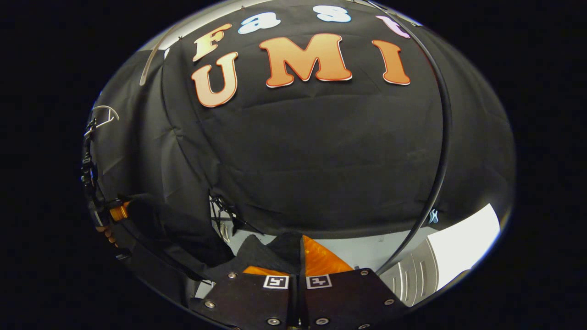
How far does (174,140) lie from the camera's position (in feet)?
2.218

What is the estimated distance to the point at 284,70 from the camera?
49.2 cm

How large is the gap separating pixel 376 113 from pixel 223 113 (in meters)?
0.740

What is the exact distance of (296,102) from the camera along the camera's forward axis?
1.876ft

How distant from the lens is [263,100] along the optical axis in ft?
1.913

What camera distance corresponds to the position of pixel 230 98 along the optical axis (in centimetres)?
59.3

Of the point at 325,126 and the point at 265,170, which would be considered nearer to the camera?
the point at 325,126

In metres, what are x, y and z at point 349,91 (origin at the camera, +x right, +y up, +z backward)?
(0.233, 0.373, -0.510)

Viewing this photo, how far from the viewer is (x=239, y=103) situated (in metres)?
0.604

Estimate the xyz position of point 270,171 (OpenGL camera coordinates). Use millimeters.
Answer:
(-127, -18, -778)

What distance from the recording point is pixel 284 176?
0.778m

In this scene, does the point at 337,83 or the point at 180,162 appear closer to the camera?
the point at 337,83

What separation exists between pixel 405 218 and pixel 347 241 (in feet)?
1.687

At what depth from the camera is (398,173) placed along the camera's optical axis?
0.671 meters

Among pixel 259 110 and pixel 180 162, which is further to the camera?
pixel 180 162

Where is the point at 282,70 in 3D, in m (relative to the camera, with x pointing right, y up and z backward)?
(-0.052, 0.478, -0.491)

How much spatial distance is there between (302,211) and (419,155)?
32.35 inches

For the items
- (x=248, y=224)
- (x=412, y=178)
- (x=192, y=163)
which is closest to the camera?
(x=412, y=178)

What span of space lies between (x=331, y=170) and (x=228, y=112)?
2.028ft

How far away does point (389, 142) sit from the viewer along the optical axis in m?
0.596

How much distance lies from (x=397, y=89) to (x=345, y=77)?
0.274 metres

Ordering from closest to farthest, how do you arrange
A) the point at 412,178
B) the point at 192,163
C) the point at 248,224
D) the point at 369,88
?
the point at 369,88 → the point at 412,178 → the point at 192,163 → the point at 248,224

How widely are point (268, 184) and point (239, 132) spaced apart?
1.209 feet
